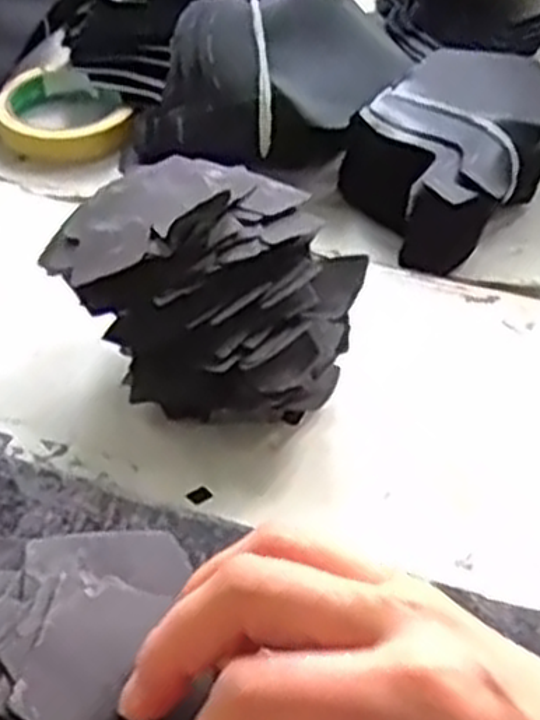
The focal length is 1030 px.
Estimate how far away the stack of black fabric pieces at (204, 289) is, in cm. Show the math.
Opposite edges: (39, 261), (368, 261)
True size ≈ 15.5 cm
Size in the image = 368 − 39 = 329 px
Distance from the camera = focal length × true size ÷ size in the image = 1030 × 15.5 ÷ 329 = 48.5 cm
